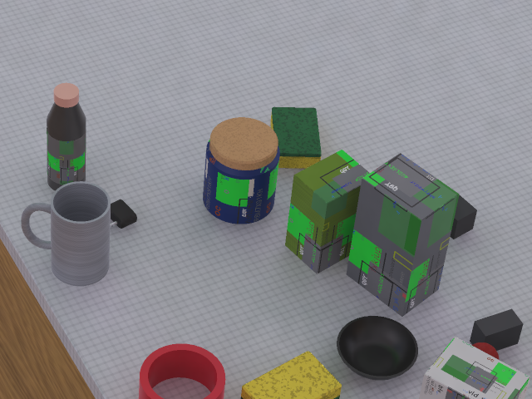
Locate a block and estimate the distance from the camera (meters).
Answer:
(498, 330), 2.027 meters

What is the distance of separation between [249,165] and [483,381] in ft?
1.46

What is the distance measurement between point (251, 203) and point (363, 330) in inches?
8.65

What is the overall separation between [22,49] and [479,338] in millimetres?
759

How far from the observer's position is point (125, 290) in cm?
207.2

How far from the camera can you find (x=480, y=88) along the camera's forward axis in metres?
2.39

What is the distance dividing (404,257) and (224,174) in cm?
24.7

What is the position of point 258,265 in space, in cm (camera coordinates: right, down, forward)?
(-1.0, 8.0, 211.9)

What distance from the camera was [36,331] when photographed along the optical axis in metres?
2.92

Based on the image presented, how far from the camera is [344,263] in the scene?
2.13 meters

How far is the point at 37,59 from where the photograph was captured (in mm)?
2358

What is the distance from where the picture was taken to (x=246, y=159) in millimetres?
2094

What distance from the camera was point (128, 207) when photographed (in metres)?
2.15

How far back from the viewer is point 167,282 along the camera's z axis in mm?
2087

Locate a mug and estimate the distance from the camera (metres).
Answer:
(76, 232), 2.008 metres

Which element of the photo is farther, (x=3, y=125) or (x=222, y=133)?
(x=3, y=125)

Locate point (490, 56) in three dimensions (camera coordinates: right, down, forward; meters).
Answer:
(0.312, -0.198, 2.438)

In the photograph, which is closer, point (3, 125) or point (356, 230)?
point (356, 230)
